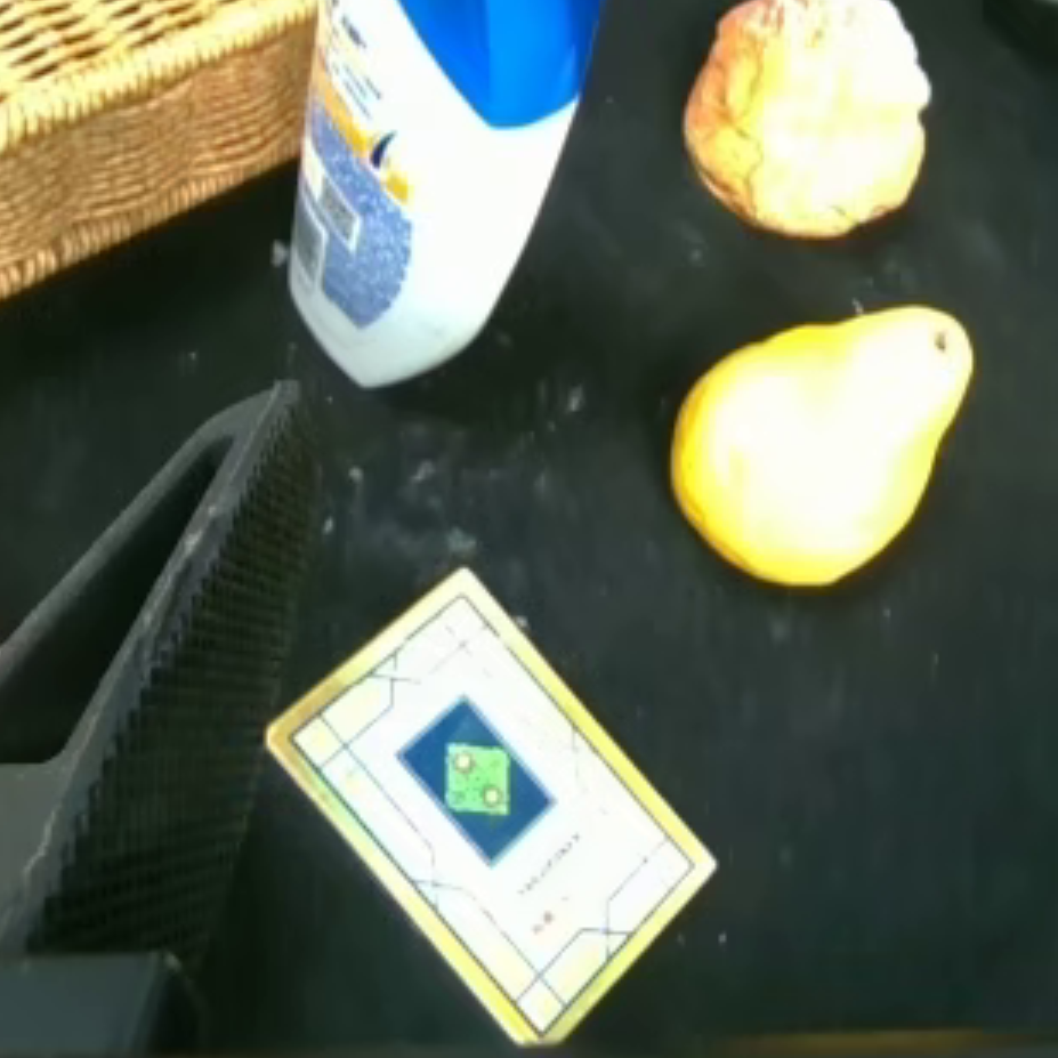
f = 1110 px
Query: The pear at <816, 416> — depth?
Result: 0.277 meters
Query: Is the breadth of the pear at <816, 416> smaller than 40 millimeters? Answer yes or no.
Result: no
